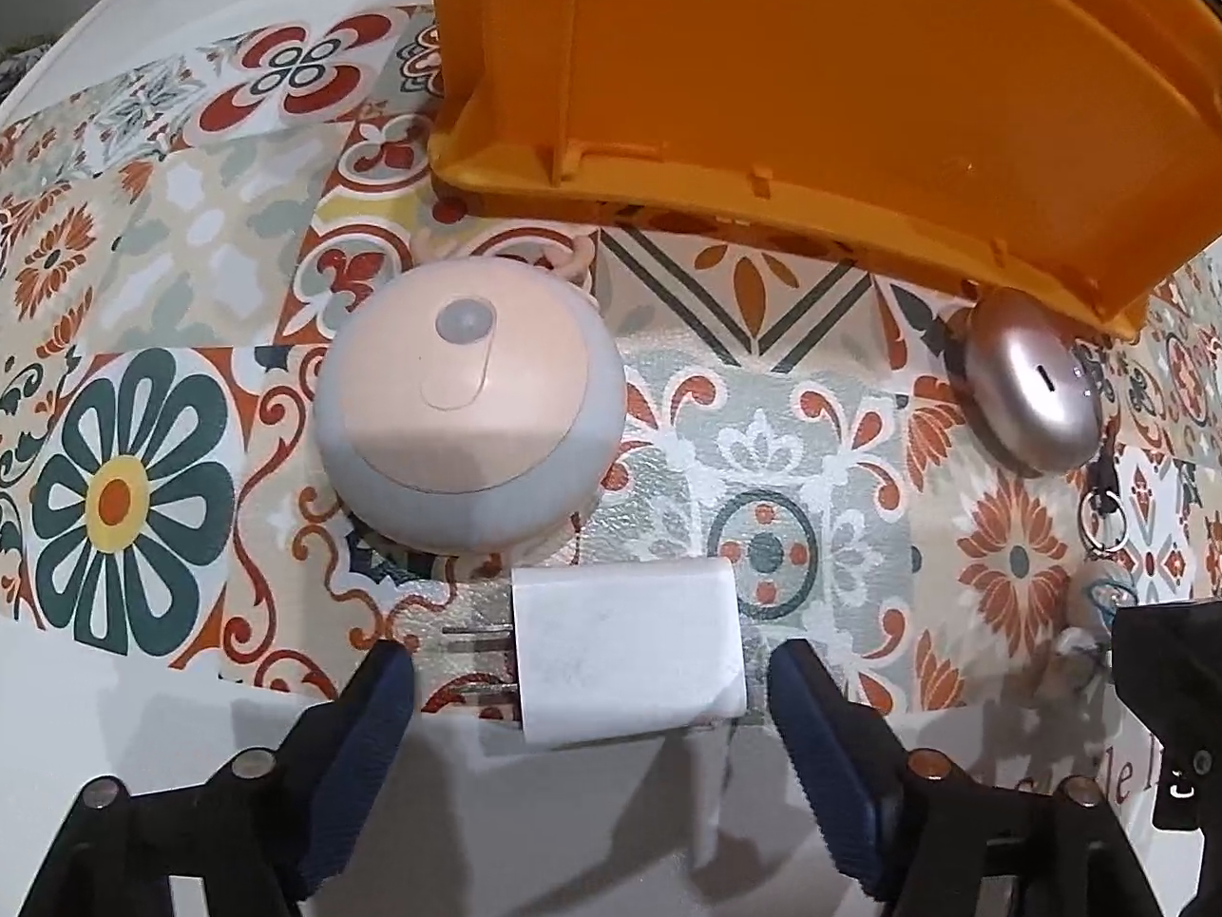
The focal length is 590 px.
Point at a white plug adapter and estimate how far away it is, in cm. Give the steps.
Location: (631, 655)
Endpoints: (518, 659), (741, 640)
Span in pixels = √((741 - 518)² + (659 - 640)²) = 224 px
Real span ≈ 4.5 cm
Depth = focal length · real span / span in pixels = 590 · 4.5 / 224 = 11.9 cm
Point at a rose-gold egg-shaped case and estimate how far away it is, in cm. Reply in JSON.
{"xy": [1035, 393], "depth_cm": 13.4}
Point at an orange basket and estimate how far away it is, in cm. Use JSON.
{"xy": [788, 42], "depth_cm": 10.2}
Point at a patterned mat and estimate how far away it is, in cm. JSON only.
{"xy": [123, 232], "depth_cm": 15.5}
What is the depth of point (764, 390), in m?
0.154
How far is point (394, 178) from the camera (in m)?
0.165
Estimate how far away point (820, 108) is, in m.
0.123
